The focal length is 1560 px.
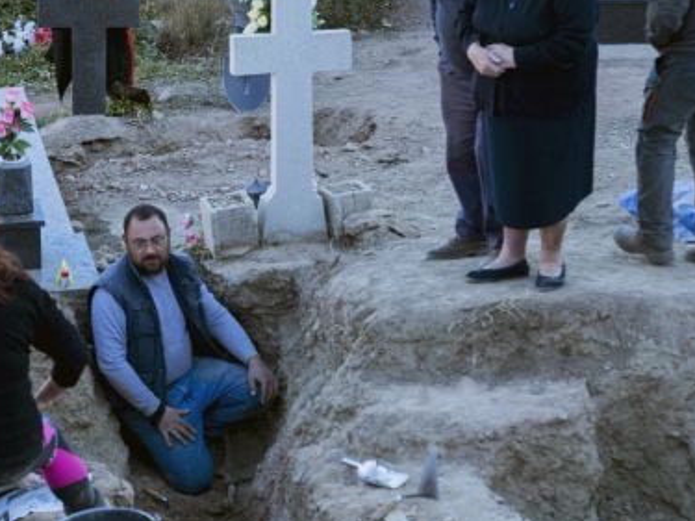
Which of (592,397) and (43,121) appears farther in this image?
(43,121)

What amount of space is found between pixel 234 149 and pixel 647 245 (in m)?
3.50

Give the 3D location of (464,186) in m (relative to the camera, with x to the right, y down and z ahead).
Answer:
(0.52, -0.33, 6.92)

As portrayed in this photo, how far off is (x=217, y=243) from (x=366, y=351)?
141 cm

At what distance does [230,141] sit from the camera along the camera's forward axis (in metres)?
9.90

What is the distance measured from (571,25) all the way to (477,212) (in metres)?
1.31

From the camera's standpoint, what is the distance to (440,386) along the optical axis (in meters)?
6.35

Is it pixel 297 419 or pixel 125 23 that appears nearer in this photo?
pixel 297 419

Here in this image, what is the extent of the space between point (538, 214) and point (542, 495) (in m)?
1.12

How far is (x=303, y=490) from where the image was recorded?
602cm

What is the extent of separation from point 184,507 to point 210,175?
2707mm

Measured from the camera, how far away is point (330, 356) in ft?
22.4

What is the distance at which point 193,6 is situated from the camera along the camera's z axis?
1219cm

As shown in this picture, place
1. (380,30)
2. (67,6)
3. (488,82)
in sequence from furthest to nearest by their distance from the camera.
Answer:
1. (380,30)
2. (67,6)
3. (488,82)

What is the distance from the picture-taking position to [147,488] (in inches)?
271

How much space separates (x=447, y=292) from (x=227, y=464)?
1.51 m

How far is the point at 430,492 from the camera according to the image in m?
5.59

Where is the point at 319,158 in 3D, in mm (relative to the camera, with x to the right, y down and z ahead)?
(-167, -613, 9355)

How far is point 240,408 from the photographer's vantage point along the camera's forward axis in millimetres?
7224

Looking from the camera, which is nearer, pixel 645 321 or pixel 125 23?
pixel 645 321

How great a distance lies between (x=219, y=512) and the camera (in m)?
6.95

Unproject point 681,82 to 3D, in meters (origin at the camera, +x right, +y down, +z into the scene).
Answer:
(1.34, -0.72, 6.32)

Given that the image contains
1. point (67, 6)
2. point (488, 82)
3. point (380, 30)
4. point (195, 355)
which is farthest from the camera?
point (380, 30)
